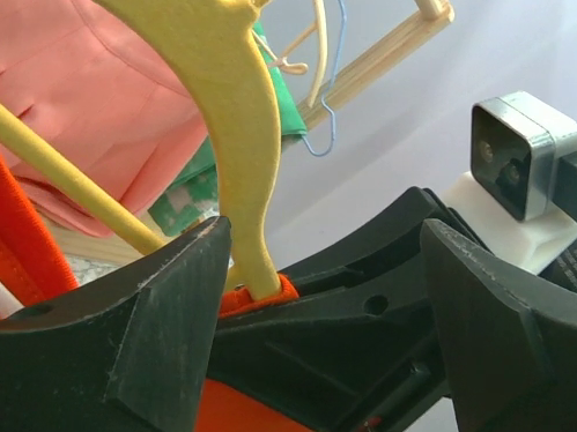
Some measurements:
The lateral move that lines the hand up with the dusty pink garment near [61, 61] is 280mm left.
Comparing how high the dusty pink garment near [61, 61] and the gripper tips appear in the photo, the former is higher.
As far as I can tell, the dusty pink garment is 471mm from the camera.
